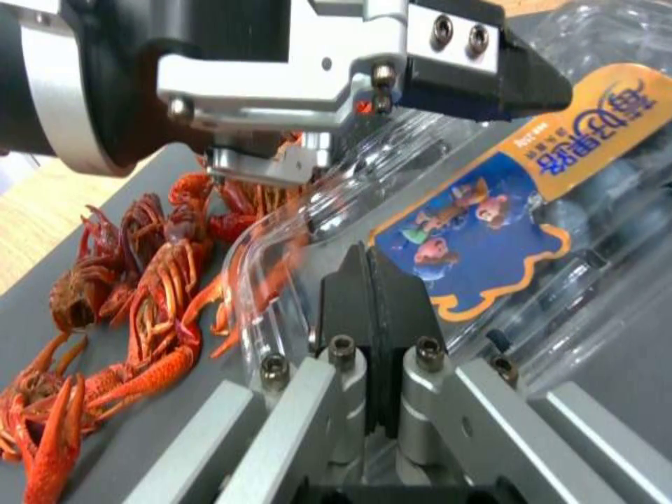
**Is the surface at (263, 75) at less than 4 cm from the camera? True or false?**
false

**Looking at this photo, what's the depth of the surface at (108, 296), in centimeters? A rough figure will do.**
21 cm

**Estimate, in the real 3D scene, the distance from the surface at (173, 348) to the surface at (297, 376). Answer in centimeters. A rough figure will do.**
12 cm

